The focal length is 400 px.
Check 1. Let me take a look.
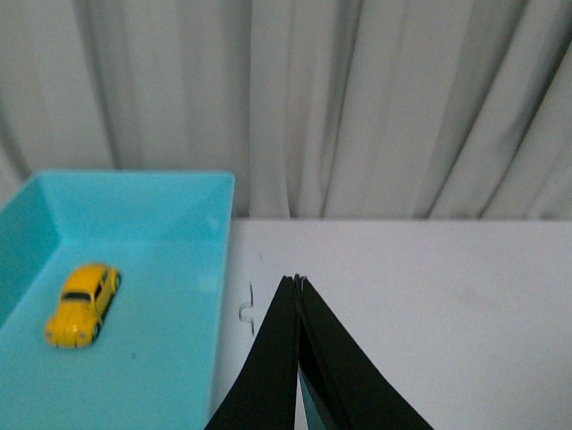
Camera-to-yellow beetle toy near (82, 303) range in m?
0.393 m, roughly.
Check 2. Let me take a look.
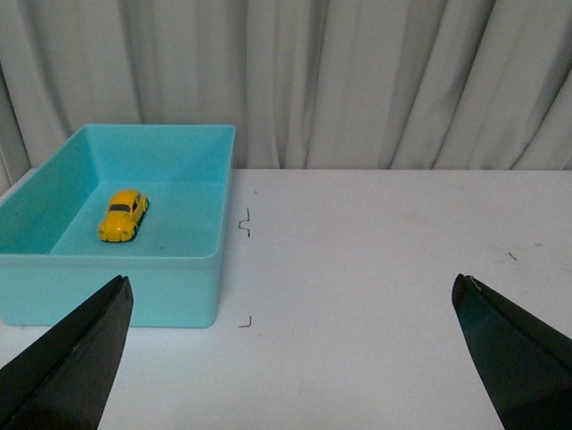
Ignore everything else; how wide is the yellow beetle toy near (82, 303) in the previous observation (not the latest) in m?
Approximately 0.048 m.
